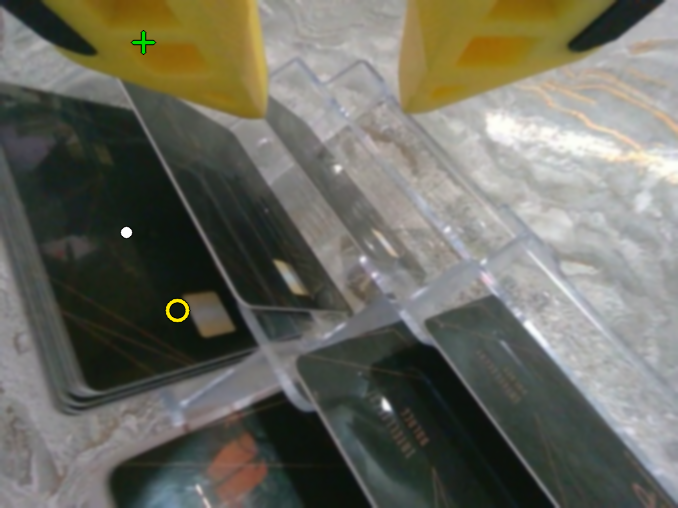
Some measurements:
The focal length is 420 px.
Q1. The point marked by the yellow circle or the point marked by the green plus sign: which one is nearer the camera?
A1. the point marked by the green plus sign

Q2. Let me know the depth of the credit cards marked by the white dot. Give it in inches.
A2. about 3.7 inches

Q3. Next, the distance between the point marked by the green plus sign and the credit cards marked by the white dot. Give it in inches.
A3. about 1.8 inches

